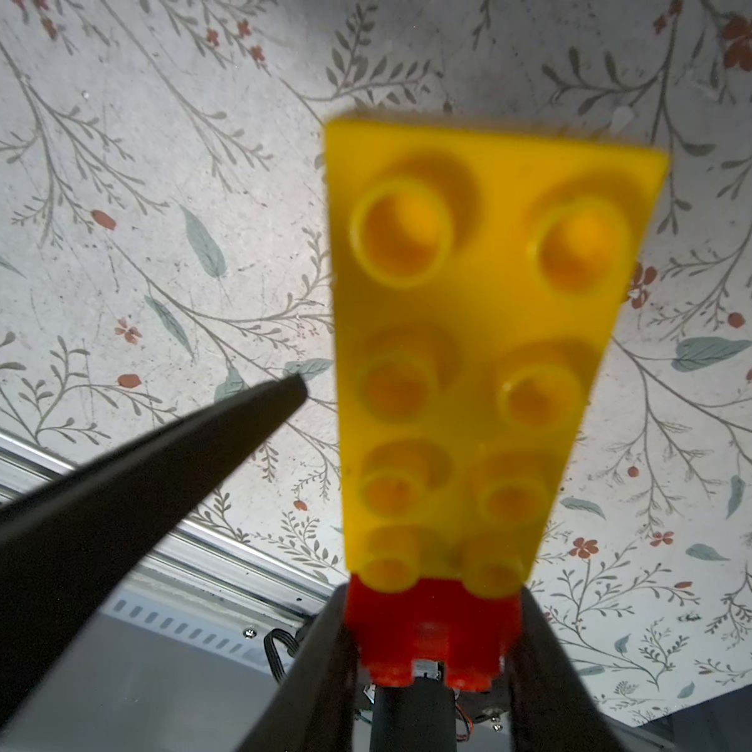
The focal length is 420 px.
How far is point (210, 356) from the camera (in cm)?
18.7
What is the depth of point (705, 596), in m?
0.291
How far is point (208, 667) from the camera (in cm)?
32.9
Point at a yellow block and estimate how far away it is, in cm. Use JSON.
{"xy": [485, 230], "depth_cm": 4.4}
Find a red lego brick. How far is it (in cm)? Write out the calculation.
Position in the image: (431, 622)
Edge pixels: (350, 629), (516, 638)
Size in pixels = sqrt((516 - 350)**2 + (638 - 629)**2) = 166 px
True size ~ 3.2 cm
Depth = focal length * true size / size in pixels = 420 * 3.2 / 166 = 8.1 cm
